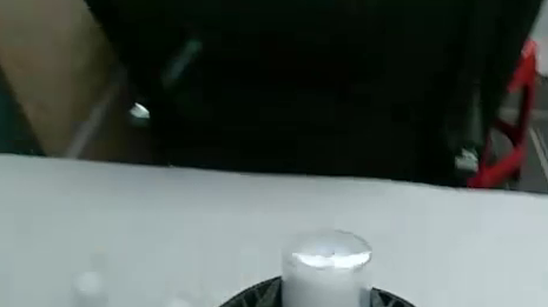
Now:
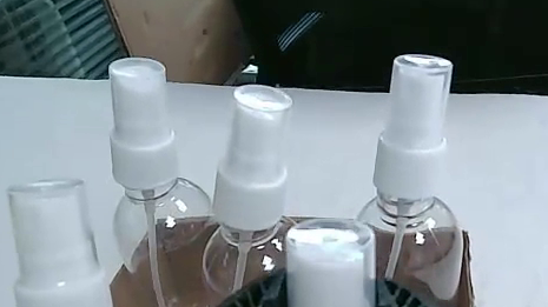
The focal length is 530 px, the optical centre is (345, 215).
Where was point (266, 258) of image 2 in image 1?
out of view
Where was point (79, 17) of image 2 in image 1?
out of view
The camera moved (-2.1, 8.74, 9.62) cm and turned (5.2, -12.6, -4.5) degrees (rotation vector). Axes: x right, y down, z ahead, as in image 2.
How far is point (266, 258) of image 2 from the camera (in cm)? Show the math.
Match in image 1: out of view, so can't triangulate
Depth ≈ 18.3 cm
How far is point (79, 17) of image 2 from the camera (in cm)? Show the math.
Match in image 1: out of view, so can't triangulate
Depth ≈ 114.5 cm
